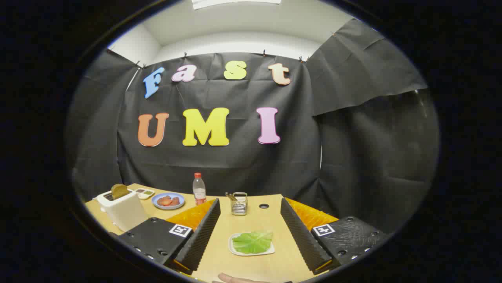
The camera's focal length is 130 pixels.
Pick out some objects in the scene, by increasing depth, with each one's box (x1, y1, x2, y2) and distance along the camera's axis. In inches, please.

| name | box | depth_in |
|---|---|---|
| red meat slice | [157, 196, 172, 206] | 19.5 |
| plastic bottle | [193, 173, 206, 205] | 20.4 |
| metal utensil holder | [231, 192, 247, 215] | 20.6 |
| yellow letter | [182, 108, 229, 146] | 34.9 |
| yellow letter | [224, 61, 247, 80] | 35.5 |
| orange letter | [268, 63, 291, 85] | 37.1 |

